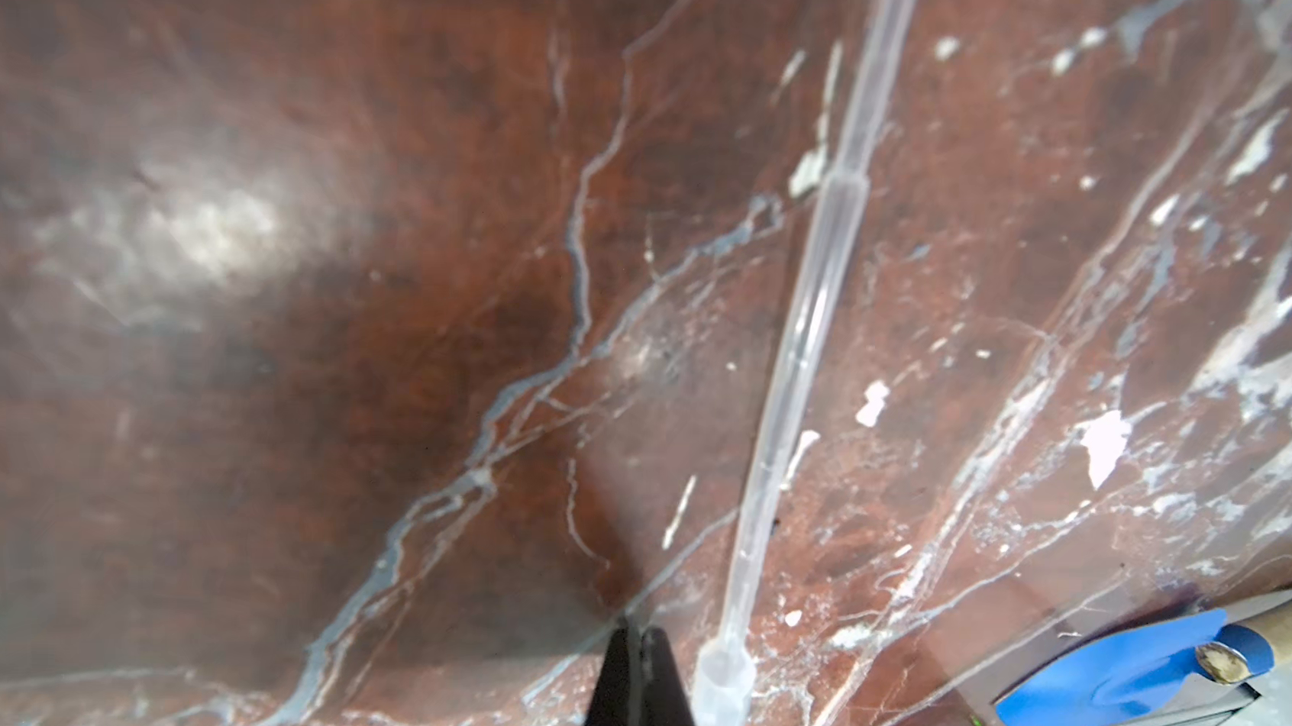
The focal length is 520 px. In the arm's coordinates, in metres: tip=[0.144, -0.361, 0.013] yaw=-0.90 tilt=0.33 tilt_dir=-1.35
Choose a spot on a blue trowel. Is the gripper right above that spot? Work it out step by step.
Blue trowel: at (1117, 677)
Spot straight below the gripper: (626, 632)
Offset right in the image ≈ 0.191 m
Offset up in the image ≈ -0.110 m
Image right, in the arm's axes = (cos(yaw), sin(yaw)) = (cos(-0.90), sin(-0.90)) = (0.622, -0.783)
Image up, in the arm's axes = (-sin(yaw), cos(yaw)) = (0.783, 0.622)
Move = offset right × image right + offset up × image up = 0.191 × (0.622, -0.783) + (-0.110) × (0.783, 0.622) = (0.033, -0.218) m
Goal = tip + move = (0.144, -0.361) + (0.033, -0.218) = (0.177, -0.579) m
Length of the move = √(0.033² + (-0.218)²) = 0.220 m
Lined up (within 0.02 m)? 0.220 ≥ 0.02, so no
